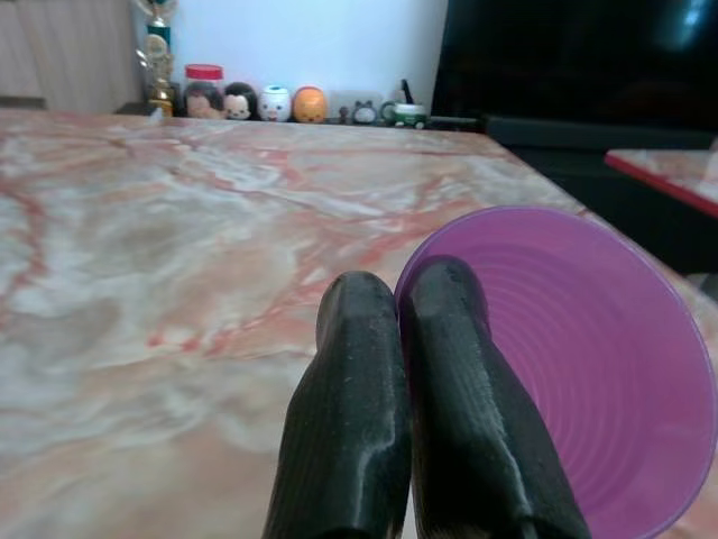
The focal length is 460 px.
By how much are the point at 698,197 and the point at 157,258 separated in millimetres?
763

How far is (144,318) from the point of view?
314mm

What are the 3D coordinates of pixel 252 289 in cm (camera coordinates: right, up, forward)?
(-8.4, -1.5, 35.7)

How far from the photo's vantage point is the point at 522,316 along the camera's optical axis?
0.441 feet

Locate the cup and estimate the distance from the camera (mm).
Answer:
(583,372), 127 mm

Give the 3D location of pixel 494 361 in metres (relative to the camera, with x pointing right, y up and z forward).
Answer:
(0.020, -0.013, 0.067)

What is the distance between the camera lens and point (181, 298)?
33.8 centimetres

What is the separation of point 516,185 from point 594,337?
54.7 cm

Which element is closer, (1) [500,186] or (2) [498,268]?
(2) [498,268]

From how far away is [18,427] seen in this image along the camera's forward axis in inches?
9.24

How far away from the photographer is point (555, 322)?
0.131 meters

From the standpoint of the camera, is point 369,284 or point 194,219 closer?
point 369,284

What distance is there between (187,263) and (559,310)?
1.050ft

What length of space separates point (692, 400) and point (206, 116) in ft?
4.333

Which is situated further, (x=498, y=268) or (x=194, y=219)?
(x=194, y=219)

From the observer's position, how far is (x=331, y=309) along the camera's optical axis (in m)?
0.089

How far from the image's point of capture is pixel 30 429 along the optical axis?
0.767 ft

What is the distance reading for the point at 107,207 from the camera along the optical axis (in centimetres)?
46.0
